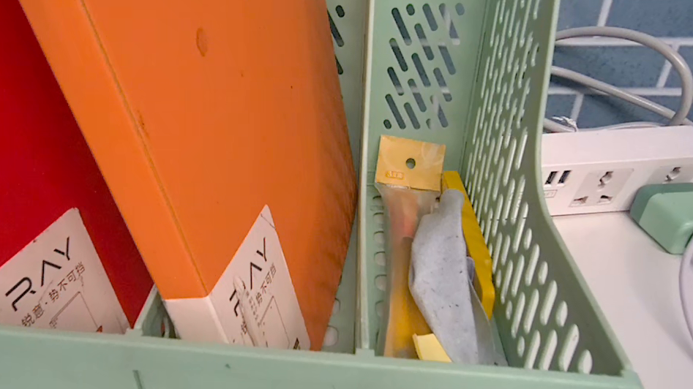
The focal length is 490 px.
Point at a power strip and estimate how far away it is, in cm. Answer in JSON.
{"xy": [596, 166], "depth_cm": 33.9}
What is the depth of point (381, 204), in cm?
37.4
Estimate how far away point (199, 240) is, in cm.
16.7
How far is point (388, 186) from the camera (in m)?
0.384
